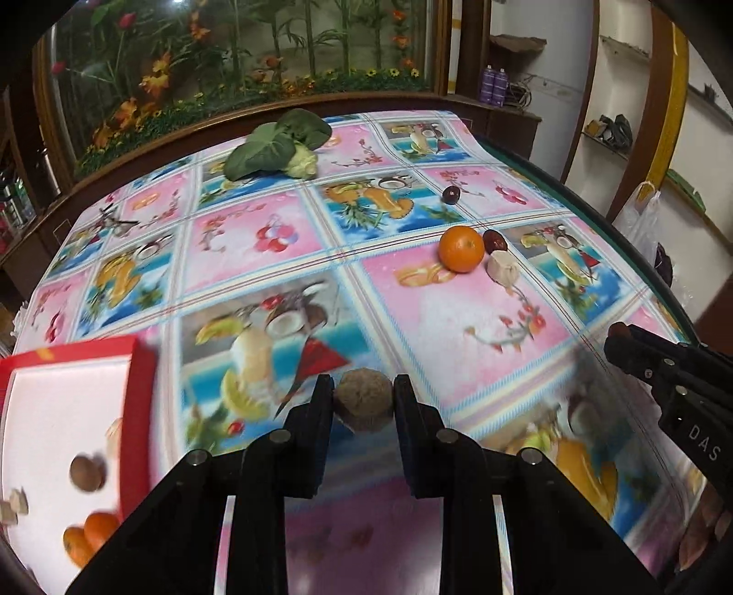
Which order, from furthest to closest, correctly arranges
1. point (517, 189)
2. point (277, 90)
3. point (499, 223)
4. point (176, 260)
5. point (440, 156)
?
point (277, 90), point (440, 156), point (517, 189), point (499, 223), point (176, 260)

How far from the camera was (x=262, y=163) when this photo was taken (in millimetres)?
289

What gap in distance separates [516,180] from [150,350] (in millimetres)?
454

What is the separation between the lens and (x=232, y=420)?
0.432 ft

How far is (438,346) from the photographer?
16.2cm

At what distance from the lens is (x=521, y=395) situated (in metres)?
0.140

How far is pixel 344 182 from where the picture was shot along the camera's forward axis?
0.295 metres

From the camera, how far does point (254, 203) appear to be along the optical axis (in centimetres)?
27.1

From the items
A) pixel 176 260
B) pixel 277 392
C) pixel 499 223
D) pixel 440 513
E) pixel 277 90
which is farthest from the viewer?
pixel 277 90

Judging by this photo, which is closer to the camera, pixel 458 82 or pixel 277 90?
pixel 277 90

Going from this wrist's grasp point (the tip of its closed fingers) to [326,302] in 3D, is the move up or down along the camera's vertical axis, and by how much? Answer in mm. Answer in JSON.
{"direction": "up", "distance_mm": 40}

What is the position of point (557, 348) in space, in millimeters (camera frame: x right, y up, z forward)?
(132, -26, 158)

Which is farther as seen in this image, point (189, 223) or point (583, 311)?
point (189, 223)

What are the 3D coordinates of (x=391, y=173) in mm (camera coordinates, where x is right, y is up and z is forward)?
(34, 166, 314)

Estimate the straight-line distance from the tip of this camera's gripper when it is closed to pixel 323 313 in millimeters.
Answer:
62

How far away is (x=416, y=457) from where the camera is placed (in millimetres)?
71

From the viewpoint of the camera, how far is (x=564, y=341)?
0.161 m

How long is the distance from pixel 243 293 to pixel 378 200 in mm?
160

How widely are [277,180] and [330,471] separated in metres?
0.313

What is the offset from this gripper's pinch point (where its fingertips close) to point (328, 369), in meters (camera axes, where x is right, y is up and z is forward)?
(-0.019, 0.002, 0.022)

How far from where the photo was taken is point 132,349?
0.410ft

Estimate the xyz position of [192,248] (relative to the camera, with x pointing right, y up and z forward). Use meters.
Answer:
(-0.160, 0.058, 0.227)

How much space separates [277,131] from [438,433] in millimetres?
351

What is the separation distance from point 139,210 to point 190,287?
0.239 m

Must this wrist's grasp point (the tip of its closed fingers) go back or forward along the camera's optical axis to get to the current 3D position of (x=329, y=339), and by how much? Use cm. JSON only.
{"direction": "forward", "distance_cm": 3.5}

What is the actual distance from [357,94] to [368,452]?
1206mm

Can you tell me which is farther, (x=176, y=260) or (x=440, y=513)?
(x=176, y=260)
